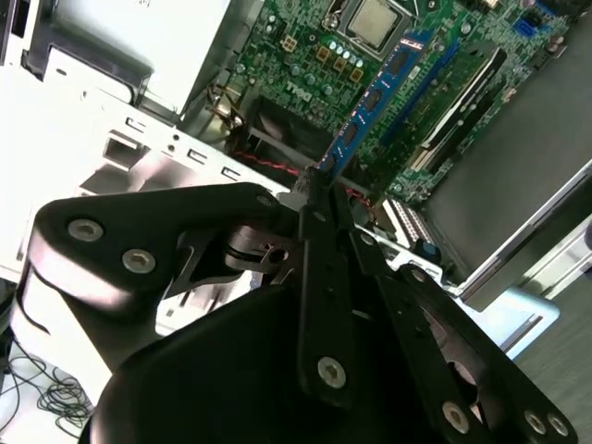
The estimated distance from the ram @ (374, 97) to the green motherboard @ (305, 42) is 21.0cm.
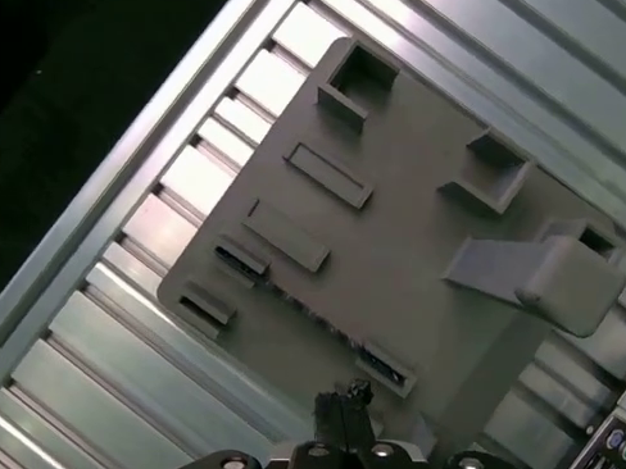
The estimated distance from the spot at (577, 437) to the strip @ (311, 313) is 19.0cm.
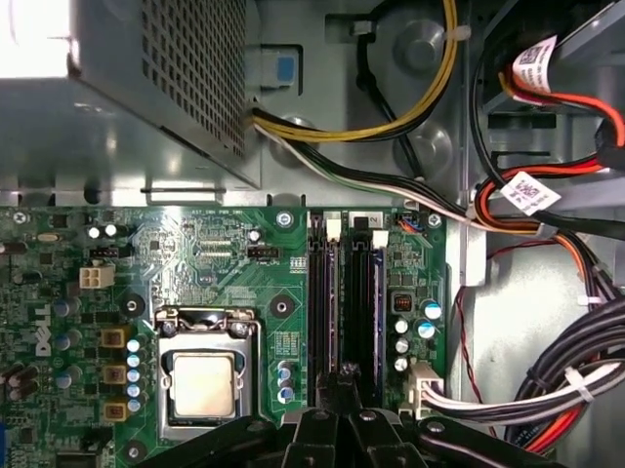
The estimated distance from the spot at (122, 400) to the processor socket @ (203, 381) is 4.2cm.
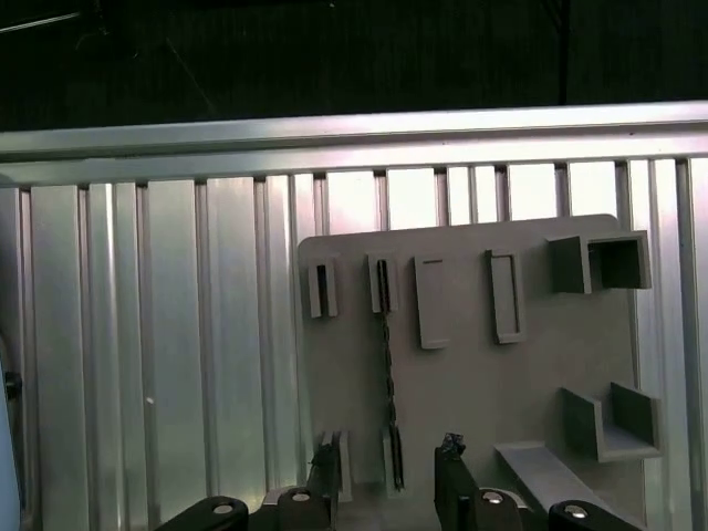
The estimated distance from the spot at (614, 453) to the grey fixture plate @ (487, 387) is 7.6cm.
